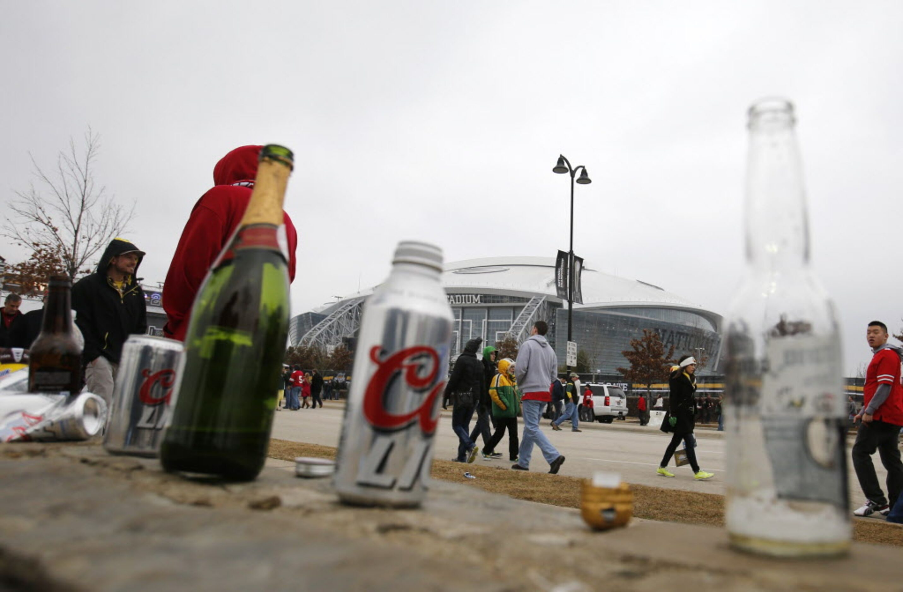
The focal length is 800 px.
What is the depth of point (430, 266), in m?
0.661
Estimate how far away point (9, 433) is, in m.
0.941
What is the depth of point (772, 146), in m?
0.584
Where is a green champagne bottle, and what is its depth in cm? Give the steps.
Location: (236, 342)
Edge pixels: (209, 475), (276, 147)
Size in the image = √((276 − 209)² + (475 − 147)²) = 335 px
Real size ≈ 29.5 cm
Distance from the camera = focal length × real size / size in the image = 800 × 29.5 / 335 = 70.4 cm
